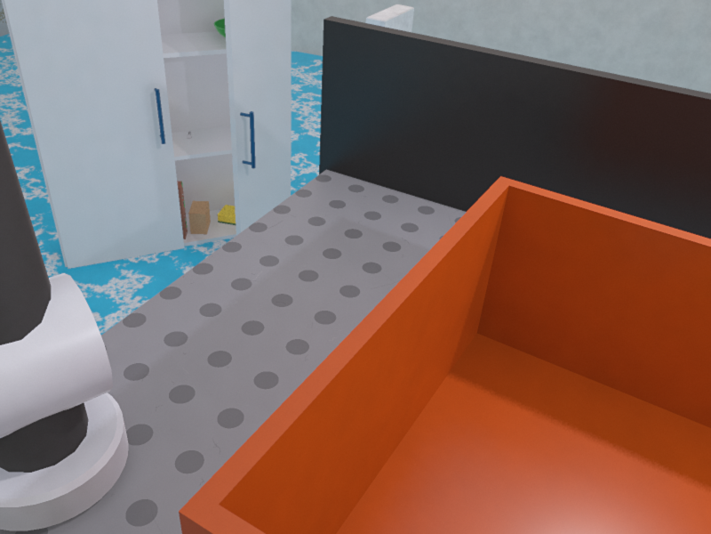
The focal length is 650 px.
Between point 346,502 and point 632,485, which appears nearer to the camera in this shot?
point 346,502

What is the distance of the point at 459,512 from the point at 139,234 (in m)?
1.628

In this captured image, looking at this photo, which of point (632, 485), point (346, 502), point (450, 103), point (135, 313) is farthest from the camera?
point (450, 103)

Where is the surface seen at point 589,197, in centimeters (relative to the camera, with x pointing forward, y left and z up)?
(77.1, -27.8, 8.3)

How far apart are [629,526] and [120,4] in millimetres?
1561

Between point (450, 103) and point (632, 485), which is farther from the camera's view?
point (450, 103)

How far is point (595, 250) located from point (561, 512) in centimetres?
21.1

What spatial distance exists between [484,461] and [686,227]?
0.396m

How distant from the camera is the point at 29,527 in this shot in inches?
17.72

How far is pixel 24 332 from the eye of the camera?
404mm

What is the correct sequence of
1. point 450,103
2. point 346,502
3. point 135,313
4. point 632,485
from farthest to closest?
1. point 450,103
2. point 135,313
3. point 632,485
4. point 346,502

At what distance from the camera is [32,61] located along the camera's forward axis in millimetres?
1555

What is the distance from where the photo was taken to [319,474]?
39.2 cm

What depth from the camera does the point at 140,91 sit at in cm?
169.6

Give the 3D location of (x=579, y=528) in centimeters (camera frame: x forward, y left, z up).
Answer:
(48.0, -16.5, -19.2)

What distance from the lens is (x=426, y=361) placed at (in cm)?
51.9

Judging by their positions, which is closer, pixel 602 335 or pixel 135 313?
pixel 602 335

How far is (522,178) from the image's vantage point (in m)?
0.801

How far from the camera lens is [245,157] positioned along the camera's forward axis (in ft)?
5.548

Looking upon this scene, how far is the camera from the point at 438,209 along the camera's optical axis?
2.831 feet

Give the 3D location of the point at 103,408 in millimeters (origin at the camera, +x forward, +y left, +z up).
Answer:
(505, 195, -110)

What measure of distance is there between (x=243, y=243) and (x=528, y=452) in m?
0.403

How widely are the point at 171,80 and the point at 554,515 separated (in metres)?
1.726
